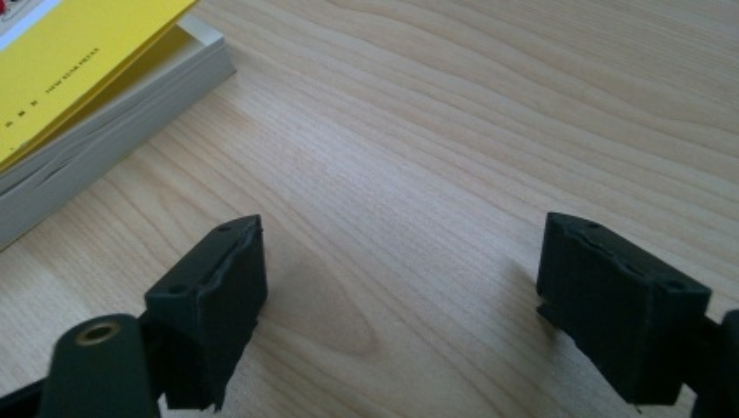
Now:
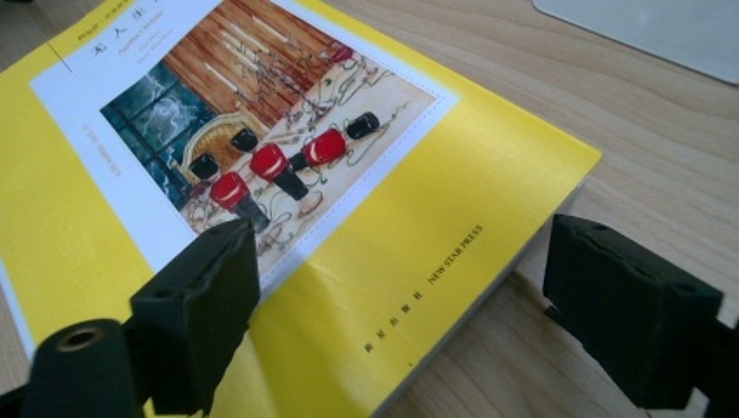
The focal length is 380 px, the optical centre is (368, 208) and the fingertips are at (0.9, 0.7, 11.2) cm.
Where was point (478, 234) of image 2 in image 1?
[95, 54]
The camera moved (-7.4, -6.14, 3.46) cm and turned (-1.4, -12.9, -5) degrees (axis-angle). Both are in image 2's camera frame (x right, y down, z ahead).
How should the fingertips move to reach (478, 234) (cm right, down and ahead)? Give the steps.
In image 1: (95, 54)
Lens distortion: small
With the camera's turn undone = (95, 54) rotated by (1.4, 12.9, 5) degrees = (219, 44)
Shift in x = 219 - 478 = -259 px
Pixels from centre = 219 - 368 = -149 px
Depth = (focal length × move right - pixels from centre × move ahead) / shift = (380 × (-7.4) - (-149) × 3.46) / (-259) = (-2812 - (-515.54)) / (-259) = -2296.46 / (-259) = 8.9 cm
Right of the camera = (x - centre x) × depth / focal length = (478 - 368) × 8.9 / 380 = 2.6 cm
Down from the camera = (y - centre y) × depth / focal length = (234 - 208) × 8.9 / 380 = 0.6 cm
Offset = (right, down, depth) - fingertips = (2.6, 0.6, 8.9) - (0.9, 0.7, 11.2) = (1.7, -0.1, -2.3) cm
Between the fingers? yes
